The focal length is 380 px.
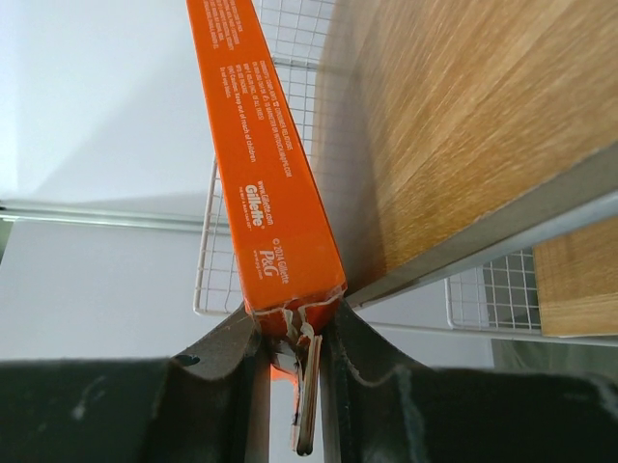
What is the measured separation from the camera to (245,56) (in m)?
0.126

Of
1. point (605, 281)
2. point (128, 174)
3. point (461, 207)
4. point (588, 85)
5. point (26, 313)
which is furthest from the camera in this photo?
point (26, 313)

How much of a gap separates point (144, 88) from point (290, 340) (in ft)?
1.349

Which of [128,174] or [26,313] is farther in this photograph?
[26,313]

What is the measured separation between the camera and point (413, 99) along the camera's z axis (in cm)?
8.9

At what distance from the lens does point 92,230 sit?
0.727 metres

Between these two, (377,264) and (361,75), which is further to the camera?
(361,75)

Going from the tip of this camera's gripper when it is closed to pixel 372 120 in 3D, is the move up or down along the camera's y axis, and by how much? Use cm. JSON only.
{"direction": "up", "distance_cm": 5.8}

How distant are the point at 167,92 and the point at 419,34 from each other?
398mm

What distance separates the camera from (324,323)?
0.103 metres

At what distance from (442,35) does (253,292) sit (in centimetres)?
6.8

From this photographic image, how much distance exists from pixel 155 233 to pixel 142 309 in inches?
5.77

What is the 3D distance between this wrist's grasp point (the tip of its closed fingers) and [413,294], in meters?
0.690

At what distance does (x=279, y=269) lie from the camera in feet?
0.292

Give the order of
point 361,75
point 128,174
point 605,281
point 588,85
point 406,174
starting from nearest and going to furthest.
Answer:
point 588,85 < point 406,174 < point 361,75 < point 605,281 < point 128,174

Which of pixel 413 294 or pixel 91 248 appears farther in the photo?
pixel 413 294

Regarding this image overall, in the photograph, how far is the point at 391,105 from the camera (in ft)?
0.343

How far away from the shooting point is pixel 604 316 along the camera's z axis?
21.1cm

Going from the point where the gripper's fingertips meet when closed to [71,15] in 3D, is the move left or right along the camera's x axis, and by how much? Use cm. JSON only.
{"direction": "left", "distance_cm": 21.0}

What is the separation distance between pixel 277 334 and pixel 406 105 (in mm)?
66

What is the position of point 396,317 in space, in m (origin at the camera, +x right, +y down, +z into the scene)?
(0.179, 0.170, 0.773)

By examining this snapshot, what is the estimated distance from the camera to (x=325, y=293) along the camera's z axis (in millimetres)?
88

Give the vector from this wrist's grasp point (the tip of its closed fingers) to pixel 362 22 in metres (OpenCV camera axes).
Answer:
(0.025, -0.106, 0.003)

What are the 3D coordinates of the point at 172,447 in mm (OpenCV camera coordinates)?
(-14, 22, 38)

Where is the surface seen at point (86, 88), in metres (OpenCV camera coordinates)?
(-0.248, -0.164, 0.418)

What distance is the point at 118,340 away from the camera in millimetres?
679

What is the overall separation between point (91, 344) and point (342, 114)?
0.687m
